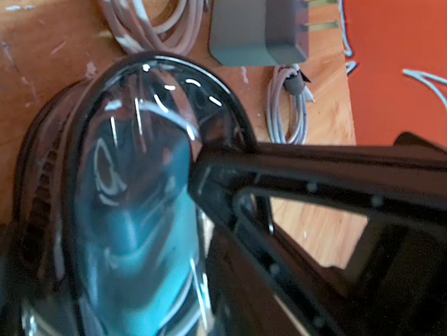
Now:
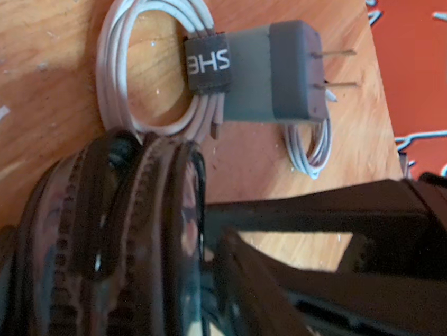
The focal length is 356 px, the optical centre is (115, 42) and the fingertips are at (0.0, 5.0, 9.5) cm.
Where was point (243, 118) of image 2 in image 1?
[234, 55]
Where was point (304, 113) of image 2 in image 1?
[292, 41]
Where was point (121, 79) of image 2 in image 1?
out of view
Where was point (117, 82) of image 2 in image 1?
out of view
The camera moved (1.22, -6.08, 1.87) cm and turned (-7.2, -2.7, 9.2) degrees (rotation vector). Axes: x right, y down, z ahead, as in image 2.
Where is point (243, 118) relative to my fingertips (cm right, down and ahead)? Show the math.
Same point in image 1: (234, 55)
Lens distortion: small
With the camera's turn undone = (234, 55) rotated by (7.2, 2.7, -9.2) degrees = (251, -11)
Shift in y = -11 - 118 = -129 px
Pixels from centre = -11 - 42 = -53 px
Depth = (focal length * move down - pixels from centre * move ahead) / shift = (356 * (-6.08) - (-53) * 1.87) / (-129) = (-2164.48 - (-99.11)) / (-129) = -2065.37 / (-129) = 16.0 cm
Right of the camera ≈ 5.7 cm
Down from the camera ≈ 3.2 cm
Offset = (right, down, depth) - fingertips = (5.7, 3.2, 16.0) - (0.0, 5.0, 9.5) = (5.7, -1.8, 6.5) cm
Between the fingers? no
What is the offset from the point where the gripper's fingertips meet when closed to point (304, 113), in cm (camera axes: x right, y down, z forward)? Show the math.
Same point in image 1: (292, 41)
Lens distortion: small
With the camera's turn undone = (292, 41) rotated by (7.2, 2.7, -9.2) degrees = (310, -35)
Shift in y = -35 - 113 = -148 px
Pixels from centre = -35 - 42 = -77 px
Depth = (focal length * move down - pixels from centre * move ahead) / shift = (356 * (-6.08) - (-77) * 1.87) / (-148) = (-2164.48 - (-143.99)) / (-148) = -2020.49 / (-148) = 13.7 cm
Right of the camera ≈ 7.3 cm
Down from the camera ≈ 2.5 cm
Offset = (right, down, depth) - fingertips = (7.3, 2.5, 13.7) - (0.0, 5.0, 9.5) = (7.3, -2.5, 4.2) cm
Between the fingers? no
